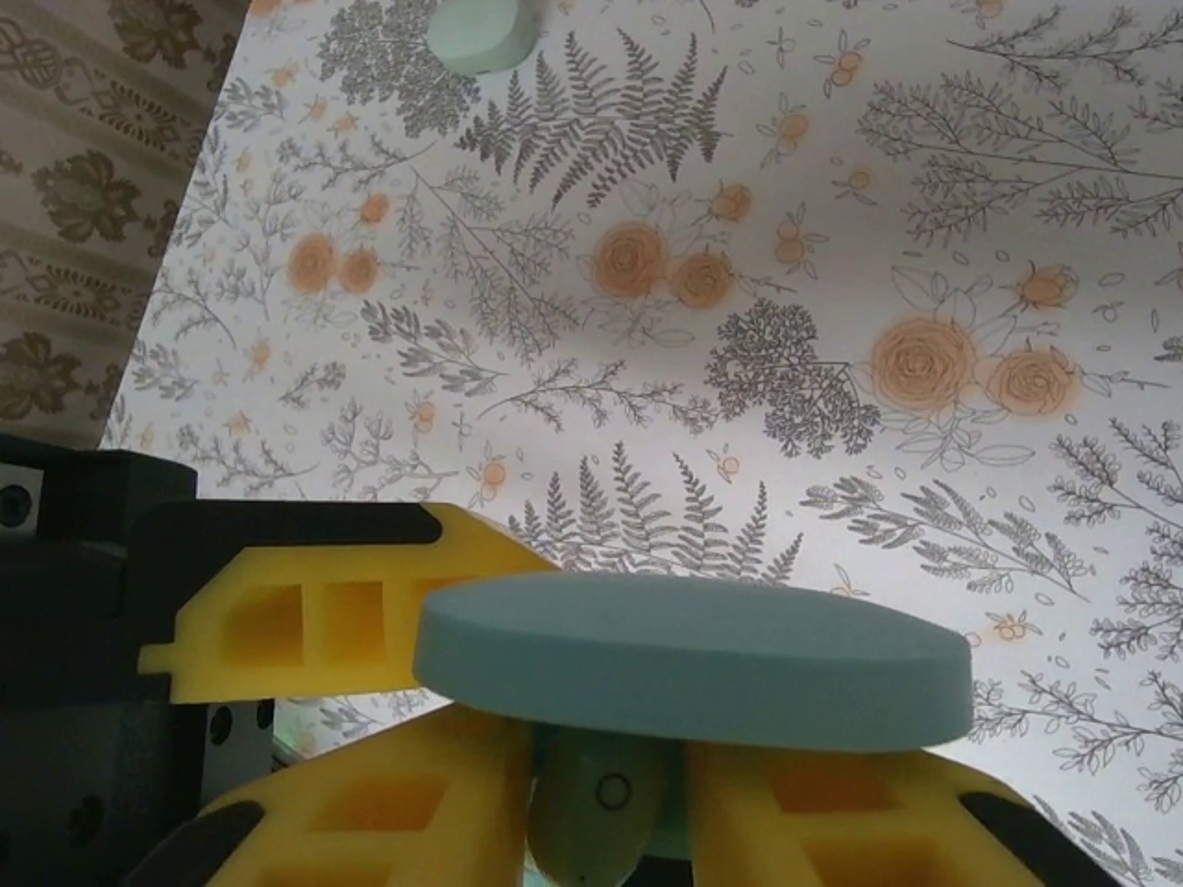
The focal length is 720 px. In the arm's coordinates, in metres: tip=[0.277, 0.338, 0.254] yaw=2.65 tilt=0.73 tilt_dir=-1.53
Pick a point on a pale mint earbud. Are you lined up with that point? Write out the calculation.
Pale mint earbud: pixel (599, 795)
Spot straight below the gripper: (606, 717)
Offset right in the image ≈ 0.002 m
Offset up in the image ≈ -0.007 m
Image right, in the arm's axes = (cos(yaw), sin(yaw)) = (cos(2.65), sin(2.65)) = (-0.882, 0.472)
Image up, in the arm's axes = (-sin(yaw), cos(yaw)) = (-0.472, -0.882)
Move = offset right · image right + offset up · image up = 0.002 · (-0.882, 0.472) + (-0.007) · (-0.472, -0.882) = (0.002, 0.007) m
Target = tip + move = (0.277, 0.338) + (0.002, 0.007) = (0.279, 0.345) m
Length of the move = √(0.002² + 0.007²) = 0.007 m
Lined up (within 0.02 m)? 0.007 < 0.02, so yes
